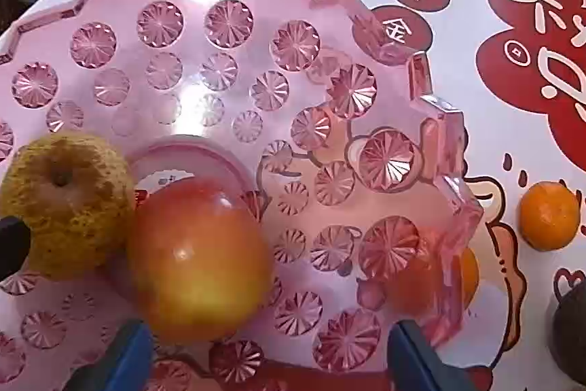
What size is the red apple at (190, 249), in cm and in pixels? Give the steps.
Real size ~ 6.6 cm
Edges: (161, 189), (232, 332)
Size in pixels = sqrt((232 - 161)**2 + (332 - 189)**2) = 160 px
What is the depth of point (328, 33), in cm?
20.8
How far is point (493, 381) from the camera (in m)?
0.189
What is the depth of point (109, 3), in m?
0.220
